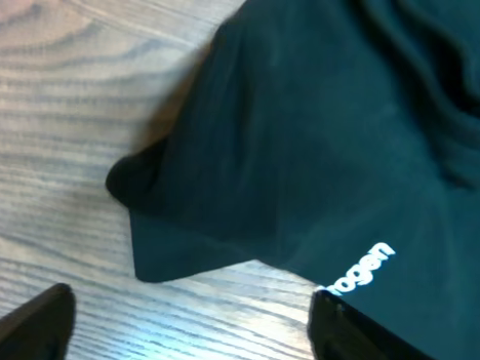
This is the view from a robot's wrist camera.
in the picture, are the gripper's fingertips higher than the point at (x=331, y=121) No.
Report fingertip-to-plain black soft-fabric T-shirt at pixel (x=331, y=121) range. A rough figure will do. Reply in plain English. The plain black soft-fabric T-shirt sits 12 cm from the gripper's fingertips.
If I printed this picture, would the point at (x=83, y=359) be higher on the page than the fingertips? No.
